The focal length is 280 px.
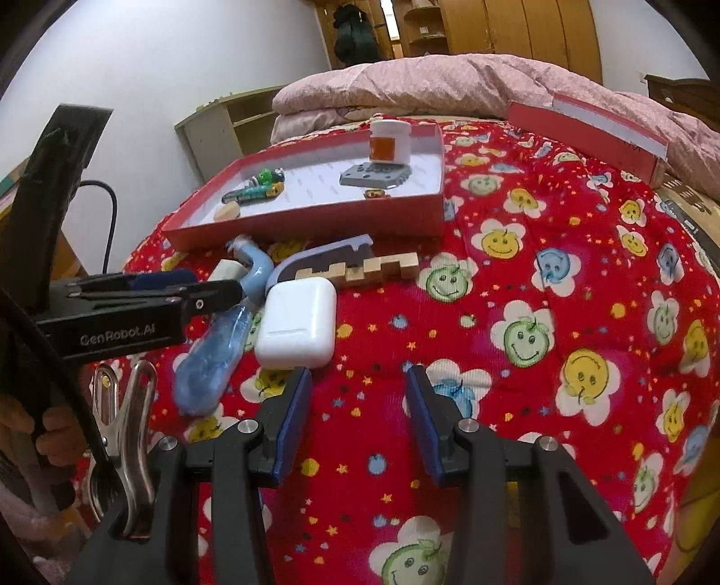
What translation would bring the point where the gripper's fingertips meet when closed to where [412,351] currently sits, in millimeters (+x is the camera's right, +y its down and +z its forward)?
(24, -12, 5)

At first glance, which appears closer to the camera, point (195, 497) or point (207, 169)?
point (195, 497)

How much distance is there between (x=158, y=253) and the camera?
0.922ft

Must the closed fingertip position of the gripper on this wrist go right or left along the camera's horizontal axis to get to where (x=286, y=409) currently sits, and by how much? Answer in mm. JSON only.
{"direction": "left", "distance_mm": 26}

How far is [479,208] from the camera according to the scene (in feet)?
0.624

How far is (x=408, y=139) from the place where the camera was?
8.97 inches

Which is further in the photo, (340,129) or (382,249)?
(340,129)

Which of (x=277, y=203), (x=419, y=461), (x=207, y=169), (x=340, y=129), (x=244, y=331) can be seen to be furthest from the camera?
(x=207, y=169)

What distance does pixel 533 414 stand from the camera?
96mm

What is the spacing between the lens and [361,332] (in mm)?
147

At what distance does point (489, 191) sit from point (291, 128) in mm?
816

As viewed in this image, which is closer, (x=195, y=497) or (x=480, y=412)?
(x=195, y=497)

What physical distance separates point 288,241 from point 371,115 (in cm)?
68.4

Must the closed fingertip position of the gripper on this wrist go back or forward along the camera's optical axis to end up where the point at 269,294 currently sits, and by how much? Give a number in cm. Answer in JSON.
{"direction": "forward", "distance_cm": 2.7}

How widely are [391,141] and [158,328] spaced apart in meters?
0.235

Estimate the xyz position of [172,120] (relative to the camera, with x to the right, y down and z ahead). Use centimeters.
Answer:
(-104.6, -100.6, 101.9)

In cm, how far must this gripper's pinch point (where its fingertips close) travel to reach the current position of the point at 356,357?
1.3

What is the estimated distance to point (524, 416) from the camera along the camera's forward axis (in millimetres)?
97

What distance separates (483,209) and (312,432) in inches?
7.41

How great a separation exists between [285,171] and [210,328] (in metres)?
0.247

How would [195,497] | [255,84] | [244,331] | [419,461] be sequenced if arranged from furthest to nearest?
[255,84]
[244,331]
[419,461]
[195,497]

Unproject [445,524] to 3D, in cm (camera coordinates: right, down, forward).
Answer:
(3.3, 8.8, 8.0)

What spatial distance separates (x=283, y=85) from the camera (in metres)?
1.333

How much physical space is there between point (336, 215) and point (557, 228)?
15.3 centimetres

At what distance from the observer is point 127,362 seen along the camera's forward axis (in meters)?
0.179

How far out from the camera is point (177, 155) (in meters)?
1.136

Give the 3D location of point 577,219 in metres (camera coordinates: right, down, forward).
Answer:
(0.148, -0.057, 0.141)
